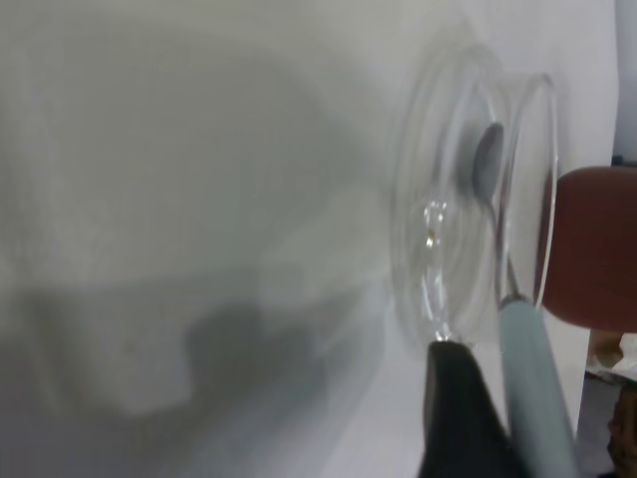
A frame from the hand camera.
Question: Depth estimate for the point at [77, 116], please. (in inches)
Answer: 2.8 in, roughly.

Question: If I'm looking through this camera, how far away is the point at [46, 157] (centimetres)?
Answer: The point at [46, 157] sits about 7.0 cm away.

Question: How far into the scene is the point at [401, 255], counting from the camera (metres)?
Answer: About 0.164 m.

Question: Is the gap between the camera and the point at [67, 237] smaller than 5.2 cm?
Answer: no

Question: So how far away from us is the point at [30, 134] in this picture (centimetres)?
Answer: 6.8 cm from the camera.

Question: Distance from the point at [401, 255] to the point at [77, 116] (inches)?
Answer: About 4.2 in apart.

